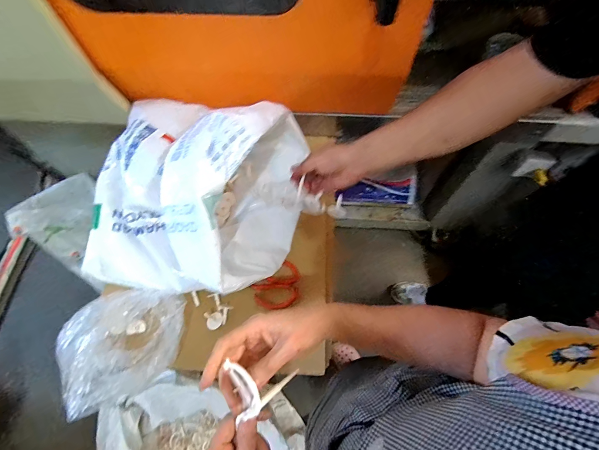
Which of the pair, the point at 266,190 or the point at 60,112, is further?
the point at 60,112

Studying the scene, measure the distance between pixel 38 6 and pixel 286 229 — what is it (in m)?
0.55

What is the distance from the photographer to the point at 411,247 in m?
1.44

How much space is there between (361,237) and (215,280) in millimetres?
1130

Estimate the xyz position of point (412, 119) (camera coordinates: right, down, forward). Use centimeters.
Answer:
(19.7, -18.5, 53.6)

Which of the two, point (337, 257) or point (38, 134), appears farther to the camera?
point (337, 257)

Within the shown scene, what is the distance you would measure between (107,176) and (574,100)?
984 mm

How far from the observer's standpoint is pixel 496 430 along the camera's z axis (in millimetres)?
225

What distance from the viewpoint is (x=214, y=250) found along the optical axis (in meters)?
0.49

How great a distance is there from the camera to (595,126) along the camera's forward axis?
2.209 feet

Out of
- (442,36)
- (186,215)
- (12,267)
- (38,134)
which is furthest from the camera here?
(12,267)

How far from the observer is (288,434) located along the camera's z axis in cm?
113.8

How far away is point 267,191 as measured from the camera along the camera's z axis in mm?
702

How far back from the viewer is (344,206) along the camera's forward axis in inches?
54.93

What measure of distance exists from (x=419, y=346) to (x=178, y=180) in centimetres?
42.8

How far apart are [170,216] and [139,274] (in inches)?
7.24

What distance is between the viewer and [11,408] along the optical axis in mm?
1159

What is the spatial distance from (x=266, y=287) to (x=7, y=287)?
4.827 ft

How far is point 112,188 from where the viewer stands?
0.60 metres

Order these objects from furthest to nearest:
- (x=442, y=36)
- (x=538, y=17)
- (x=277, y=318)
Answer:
1. (x=442, y=36)
2. (x=538, y=17)
3. (x=277, y=318)

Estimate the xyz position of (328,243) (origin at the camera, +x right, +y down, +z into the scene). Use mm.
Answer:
(146, 97, 1568)

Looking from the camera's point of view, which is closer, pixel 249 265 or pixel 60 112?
pixel 249 265

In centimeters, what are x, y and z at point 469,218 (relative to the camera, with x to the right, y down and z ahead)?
(65.8, -2.6, 118.3)
